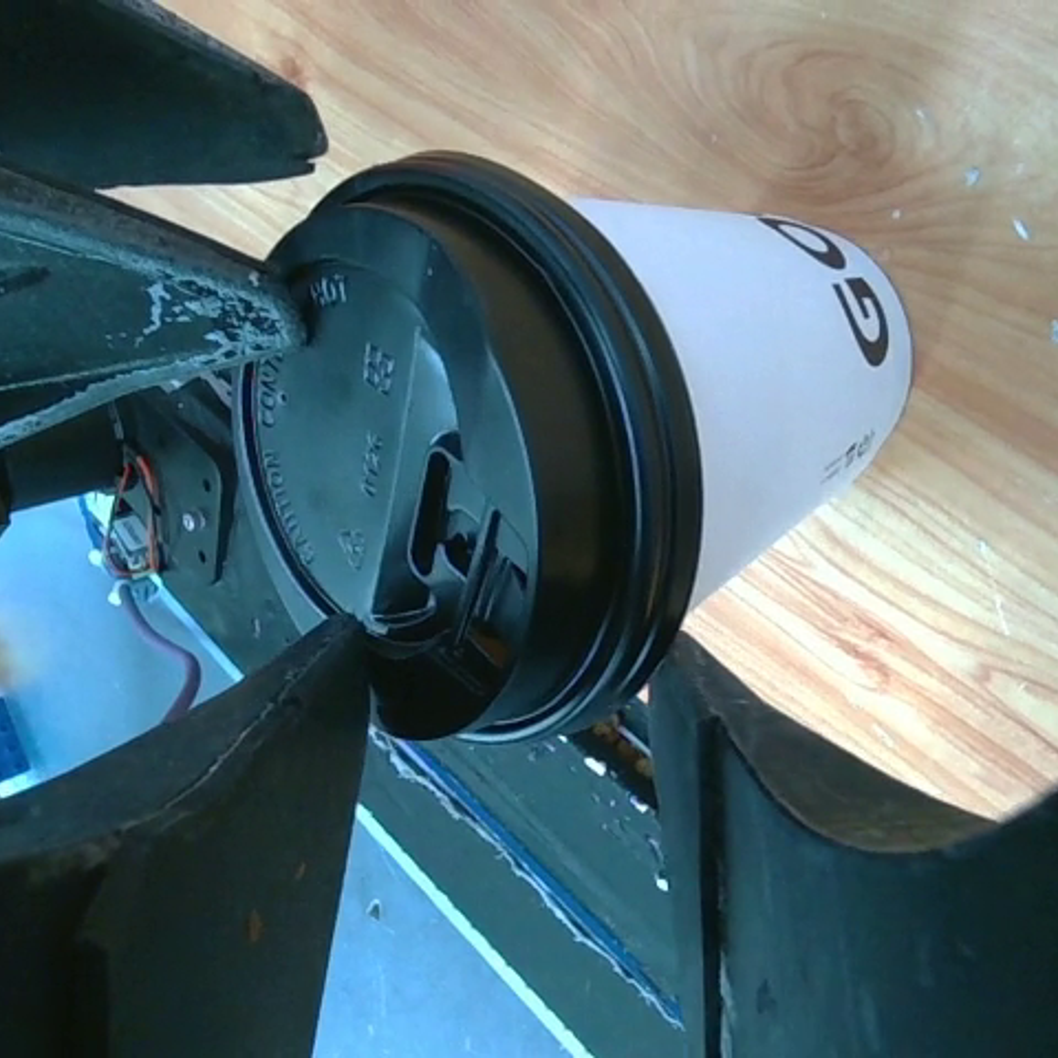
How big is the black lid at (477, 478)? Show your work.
Real span ≈ 8.0 cm
Opposite edges: (413, 158), (529, 735)
Span in pixels = √((529 - 413)² + (735 - 158)²) = 589 px
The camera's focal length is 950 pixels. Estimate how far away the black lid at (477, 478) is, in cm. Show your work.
Depth = focal length · real span / span in pixels = 950 · 8.0 / 589 = 12.9 cm
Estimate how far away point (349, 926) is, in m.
0.455
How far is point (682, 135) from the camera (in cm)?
22.4
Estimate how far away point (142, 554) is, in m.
0.486
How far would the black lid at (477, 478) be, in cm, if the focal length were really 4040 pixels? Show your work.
Depth = focal length · real span / span in pixels = 4040 · 8.0 / 589 = 54.9 cm
